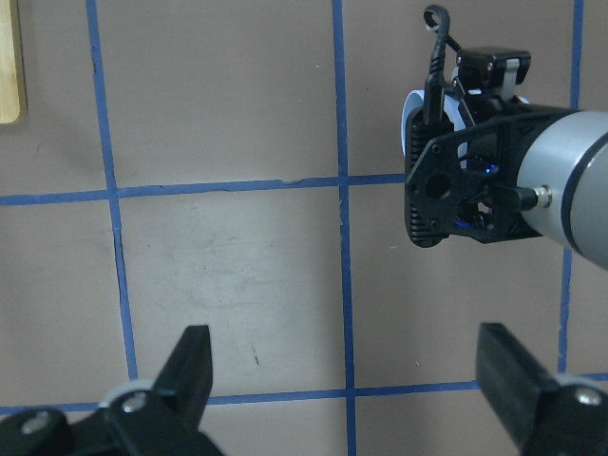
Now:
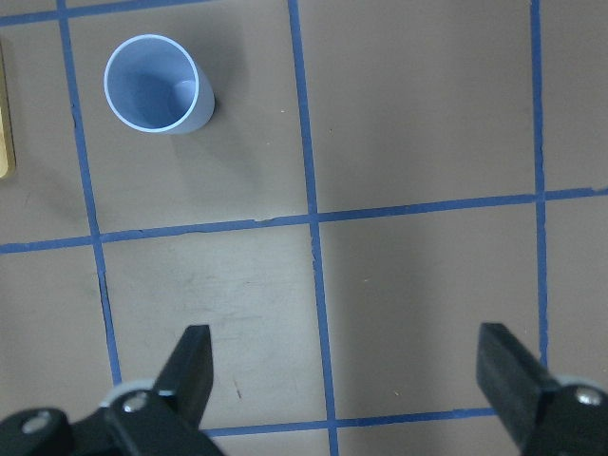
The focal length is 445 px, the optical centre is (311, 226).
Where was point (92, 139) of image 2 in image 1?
[112, 86]
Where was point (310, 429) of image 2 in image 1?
[327, 398]
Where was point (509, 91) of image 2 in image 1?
[550, 59]
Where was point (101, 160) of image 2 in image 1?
[121, 109]
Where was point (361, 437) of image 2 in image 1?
[378, 406]
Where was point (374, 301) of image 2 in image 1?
[400, 269]
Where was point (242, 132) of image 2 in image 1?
[274, 87]
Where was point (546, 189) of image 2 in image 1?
hidden
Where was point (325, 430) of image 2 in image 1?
[343, 399]
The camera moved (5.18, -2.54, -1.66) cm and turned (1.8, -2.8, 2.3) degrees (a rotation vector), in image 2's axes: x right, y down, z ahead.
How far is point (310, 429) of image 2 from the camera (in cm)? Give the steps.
Match in image 1: (327, 398)
Lens distortion: small
Without the rotation = (327, 398) rotated by (-1.8, 2.8, -2.3) degrees = (356, 414)
Disparity in x = 356 - 310 = 46 px
Pixels from centre = 356 - 311 = 45 px
Depth = (focal length * move right - pixels from centre * move ahead) / disparity = (445 * 5.18 - 45 * (-1.66)) / 46 = (2305.1 - (-74.7)) / 46 = 2379.8 / 46 = 51.7 cm
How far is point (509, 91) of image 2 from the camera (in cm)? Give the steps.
Match in image 1: (550, 59)
Lens distortion: small
Without the rotation = (550, 59) rotated by (-1.8, 2.8, -2.3) degrees = (569, 60)
Disparity in x = 569 - 509 = 60 px
Pixels from centre = 569 - 311 = 258 px
Depth = (focal length * move right - pixels from centre * move ahead) / disparity = (445 * 5.18 - 258 * (-1.66)) / 60 = (2305.1 - (-428.28)) / 60 = 2733.38 / 60 = 45.6 cm
